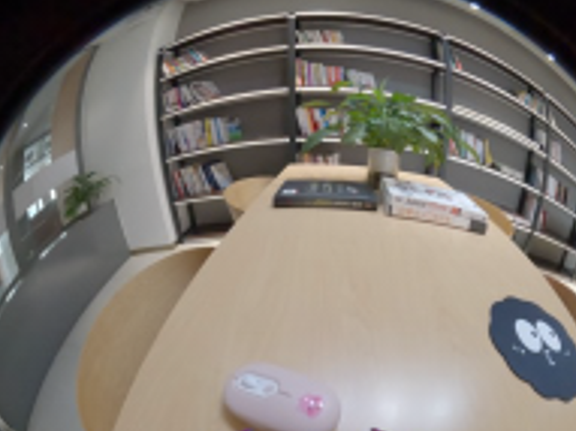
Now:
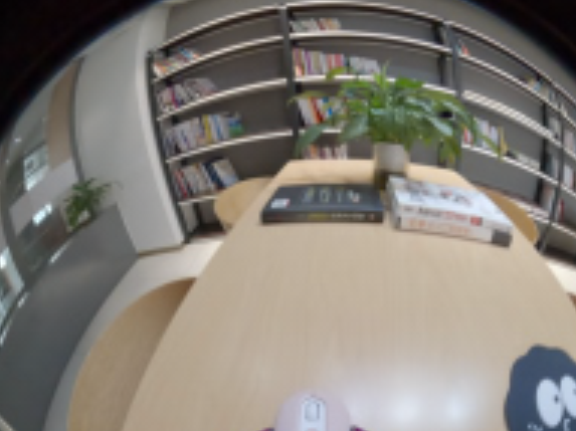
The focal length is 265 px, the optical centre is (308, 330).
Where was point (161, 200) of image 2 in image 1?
[158, 198]
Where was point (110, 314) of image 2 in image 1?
[101, 308]
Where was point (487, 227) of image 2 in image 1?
[466, 217]
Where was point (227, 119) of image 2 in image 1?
[228, 123]
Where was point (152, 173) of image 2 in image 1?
[151, 171]
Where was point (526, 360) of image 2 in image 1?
[502, 304]
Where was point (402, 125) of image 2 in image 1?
[395, 133]
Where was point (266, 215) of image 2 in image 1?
[278, 200]
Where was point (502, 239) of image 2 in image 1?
[478, 227]
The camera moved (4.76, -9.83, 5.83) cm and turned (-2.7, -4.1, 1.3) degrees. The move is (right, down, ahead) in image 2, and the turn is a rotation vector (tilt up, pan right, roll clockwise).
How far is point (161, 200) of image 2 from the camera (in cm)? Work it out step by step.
Same point in image 1: (158, 198)
Lens distortion: too large to triangulate
Depth by eye ≈ 175.3 cm
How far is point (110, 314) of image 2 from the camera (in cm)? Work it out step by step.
Same point in image 1: (101, 308)
Lens distortion: too large to triangulate
Depth by eye ≈ 169.6 cm
